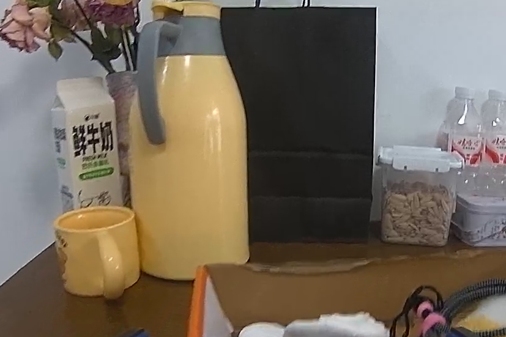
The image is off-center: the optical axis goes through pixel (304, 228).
Question: Taking the camera as the origin, where is the yellow thermos jug? Express it as x, y, z in cm along x right, y down, z forward.
Answer: (-11.1, -7.1, 47.2)

Question: Estimate where the yellow mug is relative to the camera in 3D, returning x, y, z in cm with axes x right, y down, z forward.
Answer: (-20.5, 3.3, 43.4)

